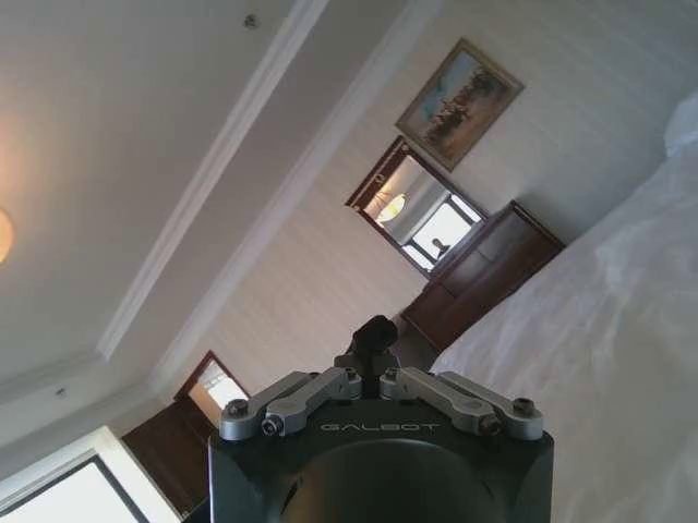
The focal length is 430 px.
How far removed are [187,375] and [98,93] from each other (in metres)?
3.67

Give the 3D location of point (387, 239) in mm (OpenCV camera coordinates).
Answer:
(373, -222, 3644)

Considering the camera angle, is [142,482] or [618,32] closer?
[618,32]

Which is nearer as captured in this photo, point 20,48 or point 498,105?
point 20,48

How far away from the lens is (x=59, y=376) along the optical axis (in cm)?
354.3

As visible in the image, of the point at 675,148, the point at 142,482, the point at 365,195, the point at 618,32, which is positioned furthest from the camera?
the point at 142,482

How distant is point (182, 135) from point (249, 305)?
2153 millimetres

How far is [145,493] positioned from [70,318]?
2249mm

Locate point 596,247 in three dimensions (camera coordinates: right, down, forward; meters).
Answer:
(0.605, -0.042, 1.018)

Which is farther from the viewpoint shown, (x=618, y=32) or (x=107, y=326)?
(x=107, y=326)

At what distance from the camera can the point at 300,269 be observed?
412.7 cm

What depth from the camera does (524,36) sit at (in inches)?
120.17

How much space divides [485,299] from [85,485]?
4.39 metres

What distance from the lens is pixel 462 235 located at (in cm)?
341.8

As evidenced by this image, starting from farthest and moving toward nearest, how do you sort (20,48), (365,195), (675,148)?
1. (365,195)
2. (20,48)
3. (675,148)

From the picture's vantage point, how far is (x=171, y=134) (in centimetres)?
261.4

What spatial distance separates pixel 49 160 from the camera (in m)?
2.11

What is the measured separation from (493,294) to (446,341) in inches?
19.17

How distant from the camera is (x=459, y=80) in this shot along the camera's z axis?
10.707 ft

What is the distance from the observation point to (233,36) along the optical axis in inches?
95.36

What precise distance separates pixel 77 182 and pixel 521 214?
105.59 inches

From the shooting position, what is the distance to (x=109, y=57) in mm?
1951

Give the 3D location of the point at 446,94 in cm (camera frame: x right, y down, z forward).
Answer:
(80.2, -133.7, 332.1)
